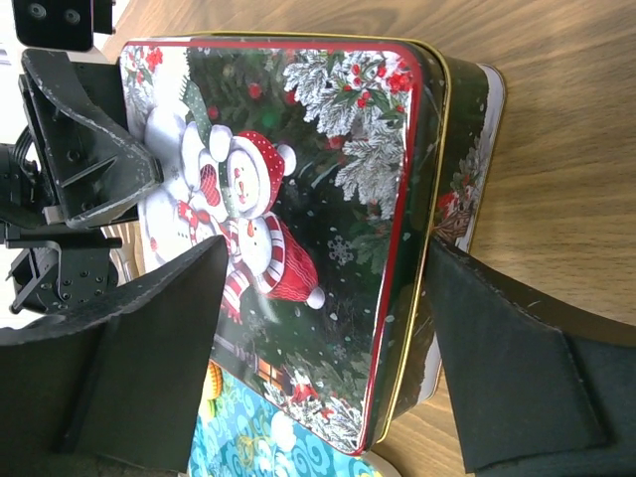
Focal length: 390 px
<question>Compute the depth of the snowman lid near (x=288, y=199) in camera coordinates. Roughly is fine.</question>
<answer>6 in</answer>
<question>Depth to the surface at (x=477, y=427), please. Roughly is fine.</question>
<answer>4 in</answer>
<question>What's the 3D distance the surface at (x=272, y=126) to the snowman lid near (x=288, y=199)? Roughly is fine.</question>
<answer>1 in</answer>
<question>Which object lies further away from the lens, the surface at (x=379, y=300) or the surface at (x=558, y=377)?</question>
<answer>the surface at (x=379, y=300)</answer>
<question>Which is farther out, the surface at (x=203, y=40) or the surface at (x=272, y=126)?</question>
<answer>the surface at (x=203, y=40)</answer>
